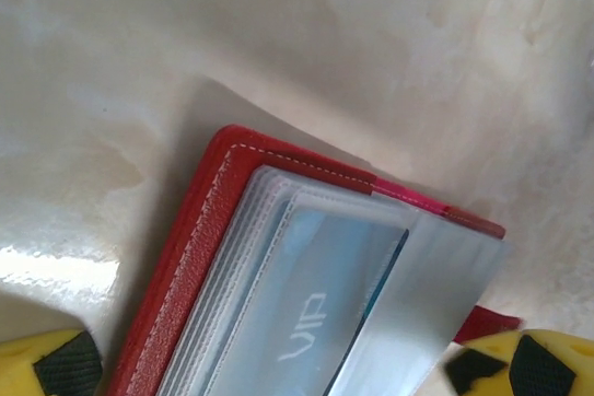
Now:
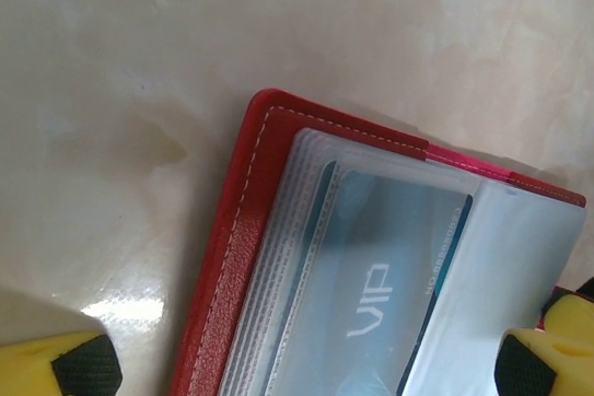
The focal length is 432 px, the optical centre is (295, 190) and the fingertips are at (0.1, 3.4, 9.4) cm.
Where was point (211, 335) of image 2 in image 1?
[147, 360]
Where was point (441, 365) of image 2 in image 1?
[360, 378]
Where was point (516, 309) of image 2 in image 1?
[433, 329]
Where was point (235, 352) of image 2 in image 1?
[170, 377]
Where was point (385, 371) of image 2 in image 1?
[310, 387]
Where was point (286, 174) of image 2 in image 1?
[240, 209]
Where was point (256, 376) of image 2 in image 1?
out of view
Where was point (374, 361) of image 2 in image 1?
[301, 380]
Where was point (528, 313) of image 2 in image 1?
[442, 333]
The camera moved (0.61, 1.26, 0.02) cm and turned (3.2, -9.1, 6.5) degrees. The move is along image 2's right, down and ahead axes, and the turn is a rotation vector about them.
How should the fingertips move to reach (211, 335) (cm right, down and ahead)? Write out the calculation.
In image 1: (147, 360)
Lens distortion: small
Without the rotation = (147, 360) rotated by (-3.2, 9.1, -6.5) degrees = (238, 393)
Shift in y = 393 − 335 = 58 px
Pixels from centre = 393 − 190 = 203 px
Depth = (focal length × move down − pixels from centre × move ahead) / shift = (432 × 1.26 − 203 × 0.02) / 58 = (544.32 − 4.06) / 58 = 540.26 / 58 = 9.3 cm
Right of the camera = (x − centre x) × depth / focal length = (211 − 295) × 9.3 / 432 = -1.8 cm
Down from the camera = (y − centre y) × depth / focal length = (335 − 190) × 9.3 / 432 = 3.1 cm
Offset = (right, down, depth) − fingertips = (-1.8, 3.1, 9.3) − (0.1, 3.4, 9.4) = (-1.9, -0.3, -0.1) cm
Is that point where the fingertips would close? yes
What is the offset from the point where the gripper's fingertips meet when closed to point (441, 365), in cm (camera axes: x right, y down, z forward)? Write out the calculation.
In image 1: (360, 378)
Lens distortion: small
Without the rotation = (360, 378) rotated by (-3.2, 9.1, -6.5) degrees = (459, 403)
Shift in y = 403 − 365 = 38 px
Pixels from centre = 403 − 190 = 213 px
Depth = (focal length × move down − pixels from centre × move ahead) / shift = (432 × 1.26 − 213 × 0.02) / 38 = (544.32 − 4.26) / 38 = 540.06 / 38 = 14.2 cm
Right of the camera = (x − centre x) × depth / focal length = (441 − 295) × 14.2 / 432 = 4.8 cm
Down from the camera = (y − centre y) × depth / focal length = (365 − 190) × 14.2 / 432 = 5.8 cm
Offset = (right, down, depth) − fingertips = (4.8, 5.8, 14.2) − (0.1, 3.4, 9.4) = (4.7, 2.4, 4.8) cm
Is that point where the fingertips would close? no
